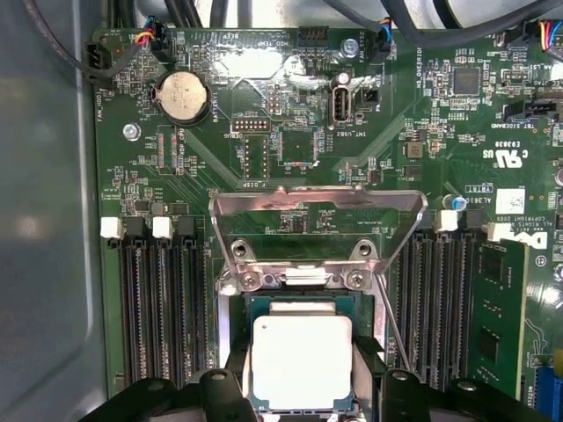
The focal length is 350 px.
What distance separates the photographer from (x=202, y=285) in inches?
6.15

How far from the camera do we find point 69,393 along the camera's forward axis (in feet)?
0.450

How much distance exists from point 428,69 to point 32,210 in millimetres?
166

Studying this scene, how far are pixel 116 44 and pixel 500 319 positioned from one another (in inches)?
7.75

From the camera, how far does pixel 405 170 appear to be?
0.510ft

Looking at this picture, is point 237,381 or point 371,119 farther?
point 371,119

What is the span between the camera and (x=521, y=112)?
5.78 inches

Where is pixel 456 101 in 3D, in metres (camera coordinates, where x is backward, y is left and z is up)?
(-0.154, -0.079, 0.051)

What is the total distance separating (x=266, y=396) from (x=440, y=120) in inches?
5.70

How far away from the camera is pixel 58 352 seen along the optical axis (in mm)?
130

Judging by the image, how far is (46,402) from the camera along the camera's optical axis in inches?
4.86

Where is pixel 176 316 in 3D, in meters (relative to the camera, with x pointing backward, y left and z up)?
(-0.157, 0.047, -0.045)

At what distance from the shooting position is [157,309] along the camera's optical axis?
0.156m

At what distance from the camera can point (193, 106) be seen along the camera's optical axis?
0.146 meters

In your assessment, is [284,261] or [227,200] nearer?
[227,200]

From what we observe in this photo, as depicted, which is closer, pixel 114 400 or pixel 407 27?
pixel 114 400

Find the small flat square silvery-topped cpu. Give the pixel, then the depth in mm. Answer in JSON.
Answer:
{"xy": [301, 359], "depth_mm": 151}

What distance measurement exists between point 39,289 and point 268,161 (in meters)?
0.099

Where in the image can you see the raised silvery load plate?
(318,200)
